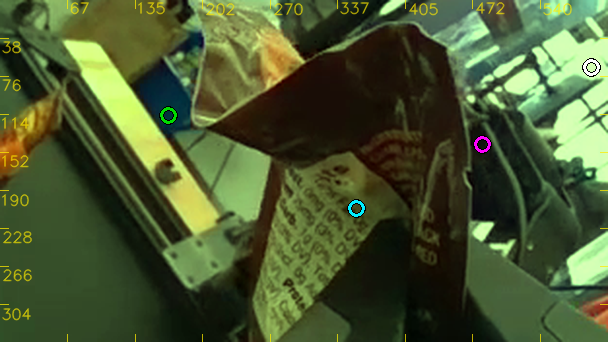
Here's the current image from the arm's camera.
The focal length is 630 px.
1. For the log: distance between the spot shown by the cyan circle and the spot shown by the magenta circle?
about 35.4 centimeters
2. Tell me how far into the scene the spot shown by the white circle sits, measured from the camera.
about 462.9 centimeters
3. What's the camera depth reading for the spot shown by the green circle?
about 264.9 centimeters
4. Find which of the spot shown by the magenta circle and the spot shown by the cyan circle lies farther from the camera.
the spot shown by the magenta circle
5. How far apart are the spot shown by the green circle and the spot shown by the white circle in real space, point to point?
about 344.3 centimeters
